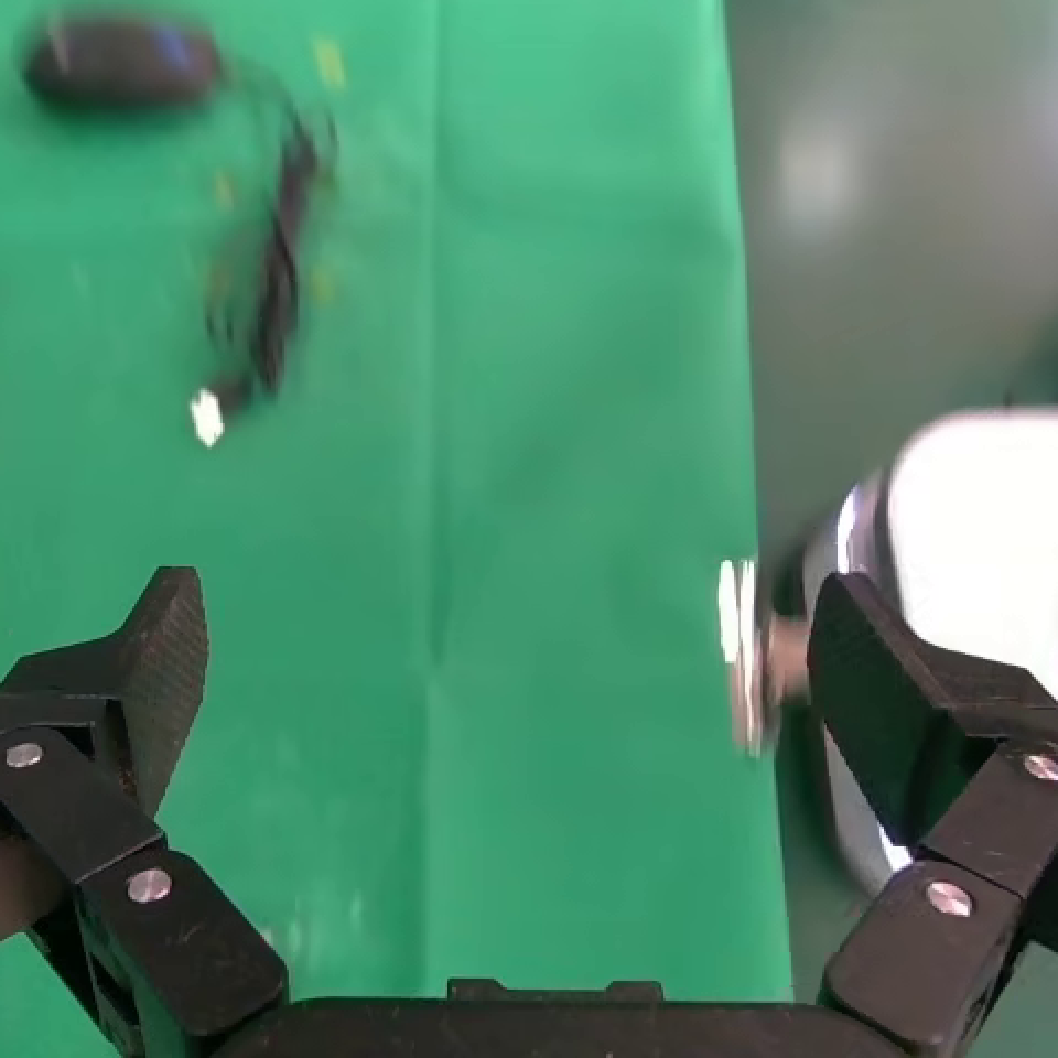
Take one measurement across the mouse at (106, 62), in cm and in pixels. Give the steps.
Actual size ≈ 10.0 cm
Opposite edges: (27, 62), (219, 62)
Size in the image = 219 − 27 = 192 px
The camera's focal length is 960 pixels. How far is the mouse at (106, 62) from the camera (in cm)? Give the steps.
Depth = focal length × actual size ÷ size in the image = 960 × 10.0 ÷ 192 = 50.0 cm
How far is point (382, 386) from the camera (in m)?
0.467
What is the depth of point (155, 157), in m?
0.512
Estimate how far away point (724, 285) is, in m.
0.485
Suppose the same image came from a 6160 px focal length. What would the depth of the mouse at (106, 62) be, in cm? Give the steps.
Depth = focal length × actual size ÷ size in the image = 6160 × 10.0 ÷ 192 = 320.8 cm
